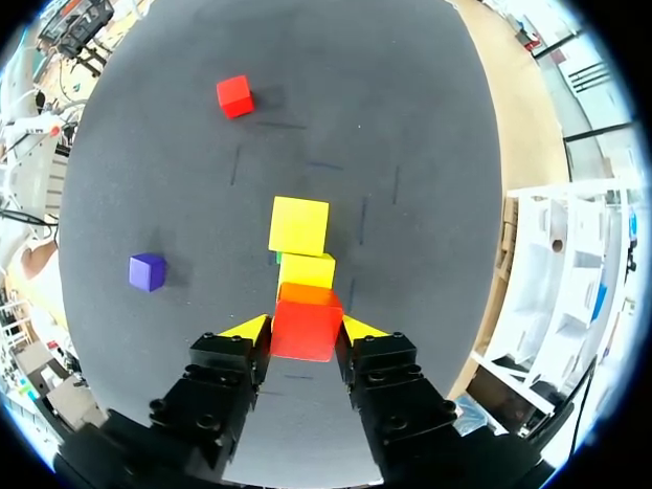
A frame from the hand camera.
Which has the larger depth value, the red cube at (301, 319) or the yellow cubes at (299, 225)?
The yellow cubes

Is point (274, 341) further back in the scene than point (226, 241)? Write 1 for yes and 0 for no.
0

So how far away from us is point (134, 223) in this picture?
0.181 meters

Are the camera and point (221, 192) more than 0.14 meters apart? Write 1 for yes and 0 for no.
1

Tell me the distance between the camera and point (158, 269).
0.176 meters

Are the camera and point (469, 268) less than 0.13 meters apart? Write 1 for yes and 0 for no.
0

Point (433, 372): more than 0.5 meters from the lens or not? Write 1 for yes and 0 for no.
0

